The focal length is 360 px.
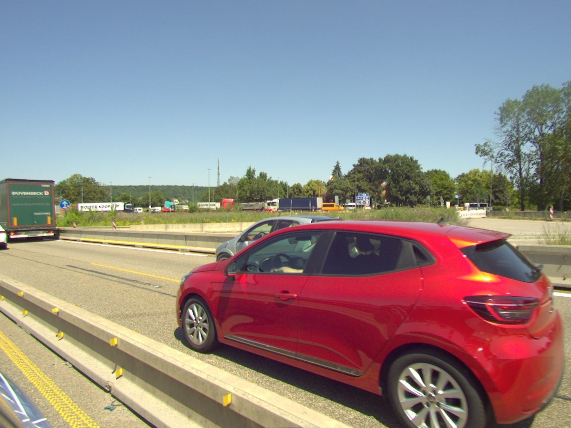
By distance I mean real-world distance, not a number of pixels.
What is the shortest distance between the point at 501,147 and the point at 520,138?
5.70 metres

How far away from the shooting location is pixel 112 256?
1436 cm

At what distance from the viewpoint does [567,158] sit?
47325 millimetres

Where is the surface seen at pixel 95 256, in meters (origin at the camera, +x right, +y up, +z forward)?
(-7.71, -1.66, 14.62)

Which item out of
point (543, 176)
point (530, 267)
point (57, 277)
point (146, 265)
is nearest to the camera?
point (530, 267)

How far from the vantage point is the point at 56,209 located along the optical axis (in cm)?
2354

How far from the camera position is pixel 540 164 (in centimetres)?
5011

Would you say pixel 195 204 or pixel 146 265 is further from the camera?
pixel 195 204

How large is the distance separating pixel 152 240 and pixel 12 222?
38.4ft

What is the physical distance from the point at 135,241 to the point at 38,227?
31.7 feet

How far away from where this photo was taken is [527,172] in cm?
4990

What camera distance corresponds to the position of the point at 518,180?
51.1 m

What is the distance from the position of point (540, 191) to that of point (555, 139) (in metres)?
7.56

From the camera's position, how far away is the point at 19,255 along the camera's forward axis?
15732mm

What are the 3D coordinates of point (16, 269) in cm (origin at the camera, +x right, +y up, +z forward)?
(-816, -165, 1101)

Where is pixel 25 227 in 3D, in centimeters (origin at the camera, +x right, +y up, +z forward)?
(-1619, -84, 2253)

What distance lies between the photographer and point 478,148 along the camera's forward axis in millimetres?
58957

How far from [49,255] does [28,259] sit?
3.30 ft

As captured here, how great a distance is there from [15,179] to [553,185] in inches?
2335

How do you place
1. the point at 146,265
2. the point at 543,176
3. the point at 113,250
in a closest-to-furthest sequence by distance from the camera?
the point at 146,265 → the point at 113,250 → the point at 543,176

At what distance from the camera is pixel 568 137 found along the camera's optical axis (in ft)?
163

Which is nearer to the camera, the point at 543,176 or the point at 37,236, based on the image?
the point at 37,236

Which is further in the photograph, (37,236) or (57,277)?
(37,236)
